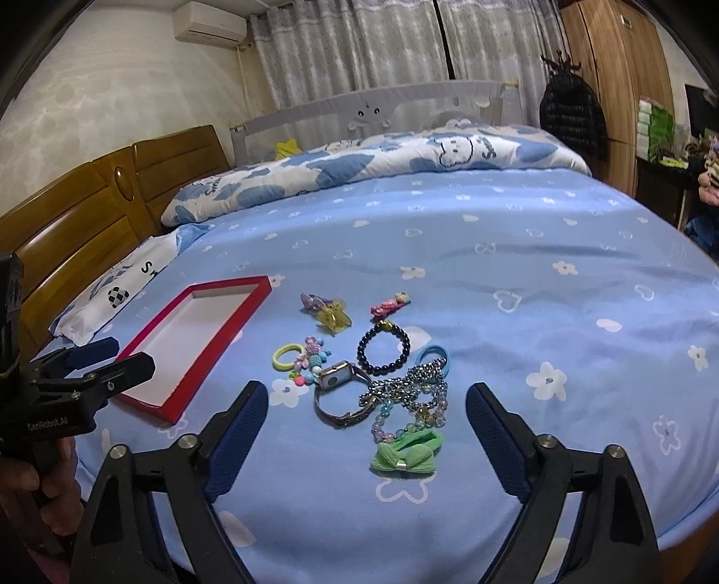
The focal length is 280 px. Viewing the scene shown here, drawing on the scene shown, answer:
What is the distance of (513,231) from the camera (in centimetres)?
46.3

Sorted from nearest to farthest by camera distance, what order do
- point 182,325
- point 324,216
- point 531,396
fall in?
point 531,396 < point 182,325 < point 324,216

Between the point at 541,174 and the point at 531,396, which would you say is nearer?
the point at 531,396

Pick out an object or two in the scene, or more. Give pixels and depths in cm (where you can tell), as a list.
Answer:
- yellow hair tie [286, 355]
- wristwatch [335, 380]: 25.3 cm
- dark bead bracelet [383, 348]
- silver chain [404, 391]
- green bow [402, 458]: 17.1 cm

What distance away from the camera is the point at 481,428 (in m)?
0.09

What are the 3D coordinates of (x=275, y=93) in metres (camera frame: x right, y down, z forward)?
(-0.774, -1.858, 1.772)

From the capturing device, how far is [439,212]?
589 millimetres

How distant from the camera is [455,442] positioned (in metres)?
0.18

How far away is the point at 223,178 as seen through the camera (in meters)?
1.15

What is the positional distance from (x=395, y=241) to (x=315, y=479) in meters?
0.42

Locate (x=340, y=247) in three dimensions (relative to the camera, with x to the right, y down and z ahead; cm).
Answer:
(-4.7, -11.8, 52.8)

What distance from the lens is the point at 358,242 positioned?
53.0 cm

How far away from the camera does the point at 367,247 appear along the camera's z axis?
1.658 feet

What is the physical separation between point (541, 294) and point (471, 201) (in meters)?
0.40

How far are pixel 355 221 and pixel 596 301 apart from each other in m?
0.53

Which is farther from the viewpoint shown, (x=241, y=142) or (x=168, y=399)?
(x=241, y=142)

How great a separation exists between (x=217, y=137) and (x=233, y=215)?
1.03 m

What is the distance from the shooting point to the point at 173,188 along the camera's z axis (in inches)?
44.29
